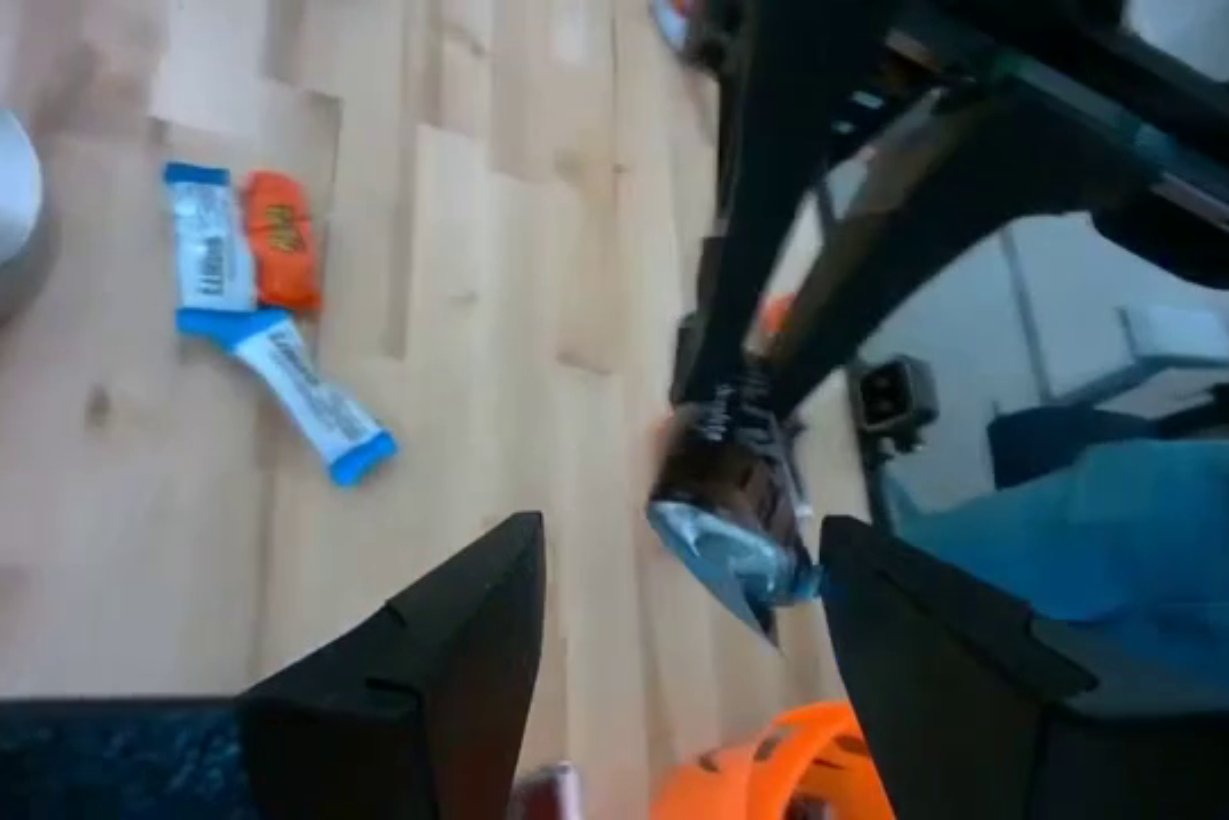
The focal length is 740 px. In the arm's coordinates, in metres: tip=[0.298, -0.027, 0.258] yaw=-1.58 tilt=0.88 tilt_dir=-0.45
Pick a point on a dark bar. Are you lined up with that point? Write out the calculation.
Dark bar: pixel (731, 488)
Where the gripper would land if it went straight down: (686, 545)
Offset right in the image ≈ 0.003 m
Offset up in the image ≈ 0.007 m
Image right, in the arm's axes = (cos(yaw), sin(yaw)) = (cos(-1.58), sin(-1.58)) = (-0.009, -1.000)
Image up, in the arm's axes = (-sin(yaw), cos(yaw)) = (1.000, -0.009)
Move = offset right · image right + offset up · image up = 0.003 · (-0.009, -1.000) + 0.007 · (1.000, -0.009) = (0.007, -0.003) m
Goal = tip + move = (0.298, -0.027) + (0.007, -0.003) = (0.305, -0.030) m
Length of the move = √(0.007² + (-0.003)²) = 0.008 m
Lined up (within 0.02 m)? 0.008 < 0.02, so yes
